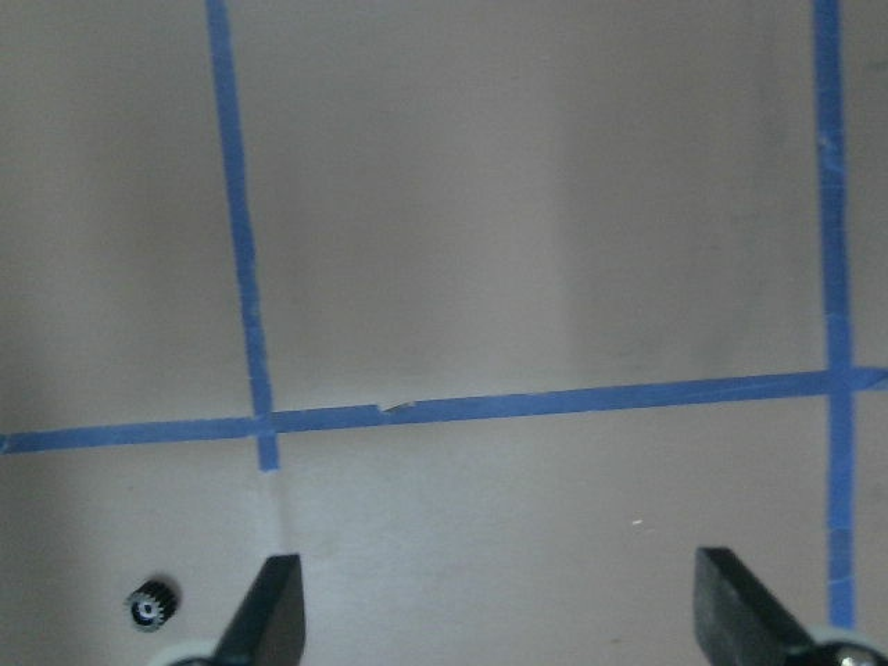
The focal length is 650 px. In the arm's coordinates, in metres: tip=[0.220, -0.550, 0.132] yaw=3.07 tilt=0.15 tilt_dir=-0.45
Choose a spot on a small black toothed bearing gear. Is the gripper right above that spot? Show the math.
Small black toothed bearing gear: pixel (153, 604)
Going straight down, the gripper lands at: (516, 441)
Error right in the image ≈ -0.187 m
Error up in the image ≈ -0.087 m
Image right, in the arm's axes = (cos(yaw), sin(yaw)) = (cos(3.07), sin(3.07)) = (-0.997, 0.072)
Image up, in the arm's axes = (-sin(yaw), cos(yaw)) = (-0.072, -0.997)
Move = error right × image right + error up × image up = -0.187 × (-0.997, 0.072) + (-0.087) × (-0.072, -0.997) = (0.193, 0.073) m
Goal = tip + move = (0.220, -0.550) + (0.193, 0.073) = (0.413, -0.477) m
Length of the move = √(0.193² + 0.073²) = 0.206 m
Lined up (within 0.02 m)? 0.206 ≥ 0.02, so no
